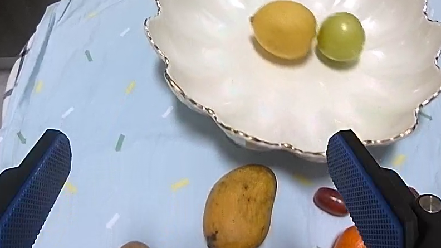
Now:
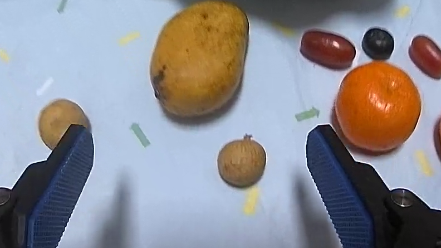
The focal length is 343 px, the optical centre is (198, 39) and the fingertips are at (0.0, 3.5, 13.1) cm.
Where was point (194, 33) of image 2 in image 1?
[238, 205]
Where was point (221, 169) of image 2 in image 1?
out of view
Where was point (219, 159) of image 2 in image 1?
out of view
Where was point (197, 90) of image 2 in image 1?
out of view
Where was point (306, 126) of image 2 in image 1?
out of view
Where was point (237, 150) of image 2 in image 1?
out of view
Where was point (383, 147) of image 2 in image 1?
out of view
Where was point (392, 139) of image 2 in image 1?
out of view
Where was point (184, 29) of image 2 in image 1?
[230, 200]
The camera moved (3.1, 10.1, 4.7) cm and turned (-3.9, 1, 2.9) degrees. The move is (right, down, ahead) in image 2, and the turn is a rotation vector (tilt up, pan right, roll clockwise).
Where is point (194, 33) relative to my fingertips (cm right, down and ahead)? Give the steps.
In image 1: (238, 205)
Lens distortion: too large to triangulate
Depth ≈ 17.6 cm
Right of the camera = (x - centre x) * depth / focal length = (194 - 198) * 17.6 / 343 = -0.2 cm
Down from the camera = (y - centre y) * depth / focal length = (33 - 39) * 17.6 / 343 = -0.3 cm
Offset = (right, down, depth) - fingertips = (-0.2, -0.3, 17.6) - (0.0, 3.5, 13.1) = (-0.2, -3.8, 4.5) cm
Between the fingers? no
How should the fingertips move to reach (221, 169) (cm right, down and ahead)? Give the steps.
In image 1: out of view, so can't triangulate
Depth ≈ 15.0 cm
Right of the camera ≈ 1.1 cm
Down from the camera ≈ 6.0 cm
Offset = (right, down, depth) - fingertips = (1.1, 6.0, 15.0) - (0.0, 3.5, 13.1) = (1.1, 2.5, 1.9) cm
Between the fingers? no
